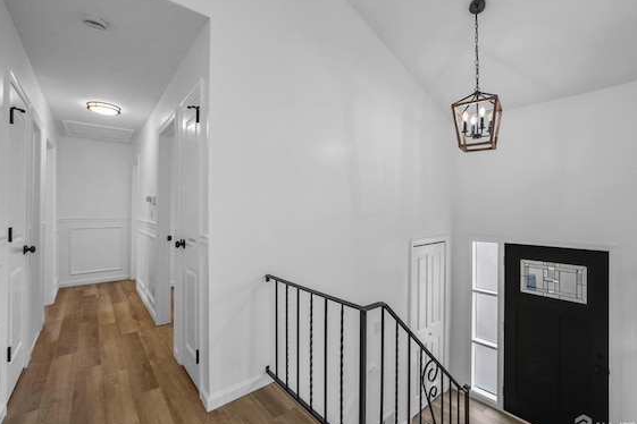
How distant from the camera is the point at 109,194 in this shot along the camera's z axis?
5592 millimetres

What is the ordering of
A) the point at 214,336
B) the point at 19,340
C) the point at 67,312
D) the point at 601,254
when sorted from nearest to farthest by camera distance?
1. the point at 214,336
2. the point at 19,340
3. the point at 601,254
4. the point at 67,312

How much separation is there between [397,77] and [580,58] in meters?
1.72

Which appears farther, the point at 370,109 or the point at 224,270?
the point at 370,109

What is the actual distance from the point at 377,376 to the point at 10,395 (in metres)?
2.92

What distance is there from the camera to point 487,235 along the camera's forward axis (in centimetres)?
407

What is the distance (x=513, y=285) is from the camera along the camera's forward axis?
12.6ft

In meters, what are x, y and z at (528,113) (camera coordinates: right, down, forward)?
(2.59, -1.21, 3.70)

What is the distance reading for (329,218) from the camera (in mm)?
2767

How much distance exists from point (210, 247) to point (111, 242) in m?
4.60

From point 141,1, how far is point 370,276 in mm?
2816

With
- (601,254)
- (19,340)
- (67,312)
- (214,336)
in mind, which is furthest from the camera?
(67,312)

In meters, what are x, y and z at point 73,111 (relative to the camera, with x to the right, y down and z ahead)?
(-3.10, -1.28, 4.07)

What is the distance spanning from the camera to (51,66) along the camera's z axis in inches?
113

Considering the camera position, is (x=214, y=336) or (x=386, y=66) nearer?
(x=214, y=336)

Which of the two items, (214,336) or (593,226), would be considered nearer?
(214,336)

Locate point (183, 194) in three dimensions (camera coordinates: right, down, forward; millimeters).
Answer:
(-1154, -153, 2730)

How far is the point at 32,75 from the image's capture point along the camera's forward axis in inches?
115

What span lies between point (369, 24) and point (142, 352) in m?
3.80

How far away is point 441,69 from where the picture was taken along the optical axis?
3.49 metres

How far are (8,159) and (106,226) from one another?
154 inches

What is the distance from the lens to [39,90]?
3.26m

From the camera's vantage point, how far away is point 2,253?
1967 mm
